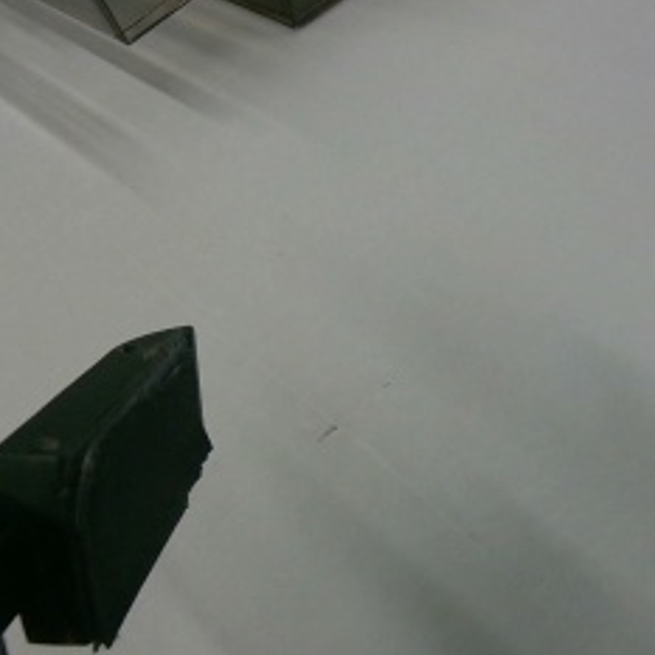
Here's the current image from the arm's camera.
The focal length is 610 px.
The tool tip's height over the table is 37 mm.
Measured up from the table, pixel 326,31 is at 0 mm.
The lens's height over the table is 133 mm.
